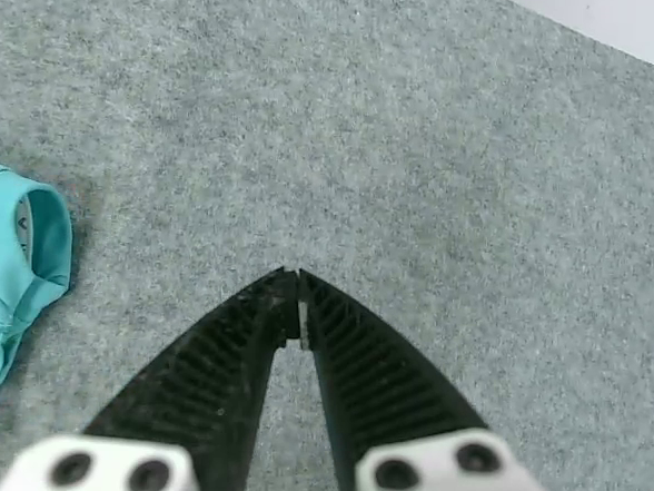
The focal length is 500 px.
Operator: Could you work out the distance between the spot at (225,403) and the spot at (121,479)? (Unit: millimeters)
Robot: 22
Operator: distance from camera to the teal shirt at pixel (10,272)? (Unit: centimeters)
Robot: 22.3
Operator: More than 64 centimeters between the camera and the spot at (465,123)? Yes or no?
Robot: no
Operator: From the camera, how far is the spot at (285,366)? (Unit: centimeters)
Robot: 28.7
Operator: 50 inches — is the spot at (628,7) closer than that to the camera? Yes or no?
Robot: yes
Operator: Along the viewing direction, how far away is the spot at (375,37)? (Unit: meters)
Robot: 0.328
